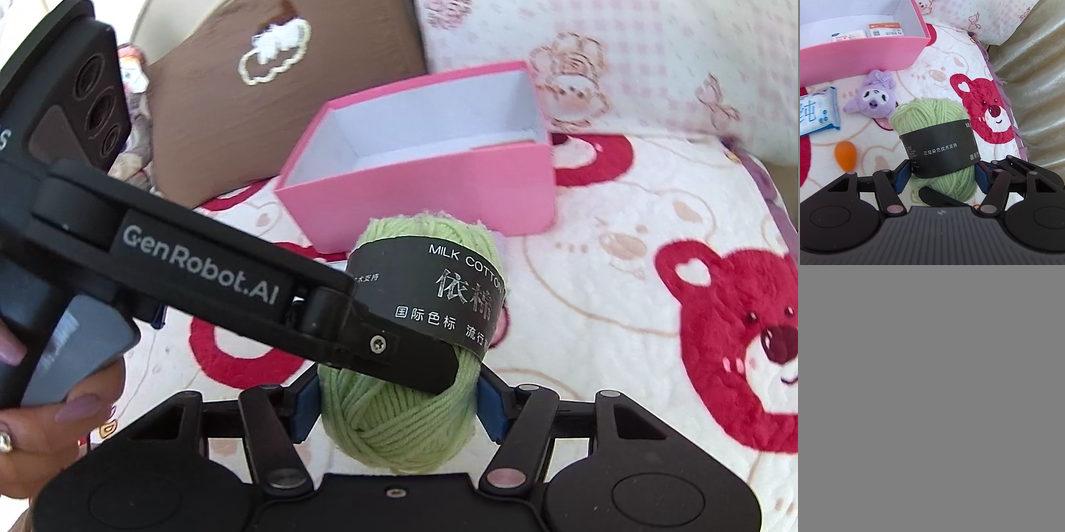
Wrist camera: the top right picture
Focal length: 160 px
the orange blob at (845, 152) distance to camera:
23 centimetres.
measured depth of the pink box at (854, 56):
22 centimetres.
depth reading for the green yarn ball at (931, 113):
13 centimetres.
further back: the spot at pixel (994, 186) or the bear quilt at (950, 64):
The bear quilt at (950, 64).
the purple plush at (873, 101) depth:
26 centimetres.
